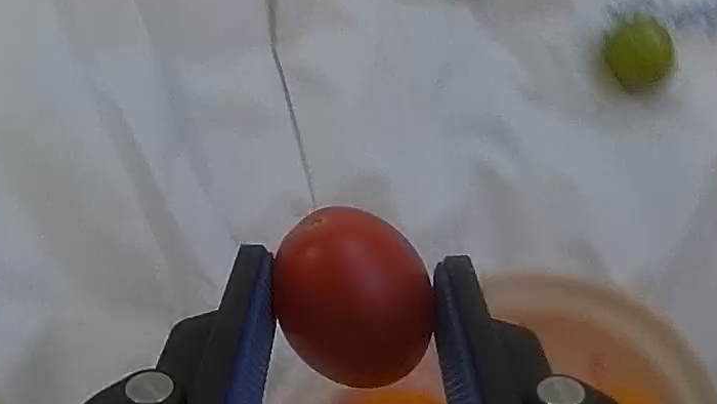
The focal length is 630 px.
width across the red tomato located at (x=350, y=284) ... 0.04 m
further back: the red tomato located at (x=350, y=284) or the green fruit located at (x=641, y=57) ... the green fruit
